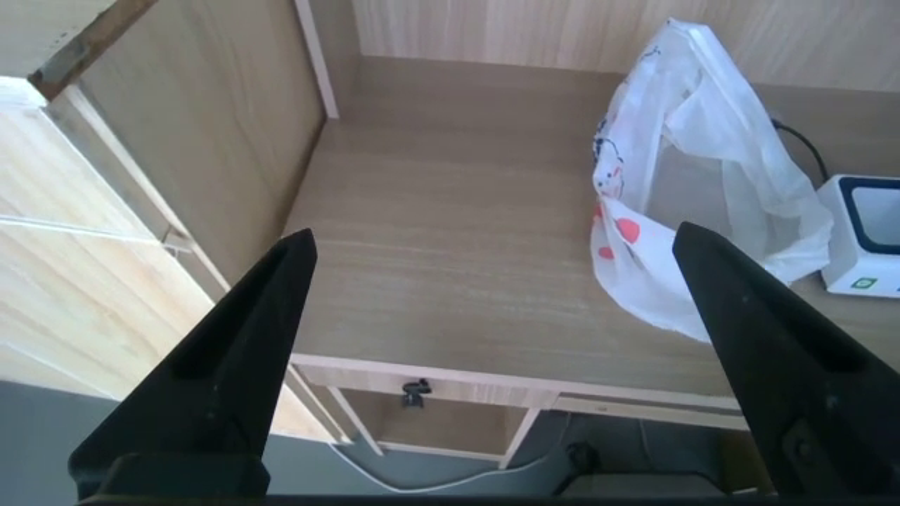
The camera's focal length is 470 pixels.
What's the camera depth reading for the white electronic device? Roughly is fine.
44 centimetres
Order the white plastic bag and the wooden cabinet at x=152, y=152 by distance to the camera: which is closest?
the wooden cabinet
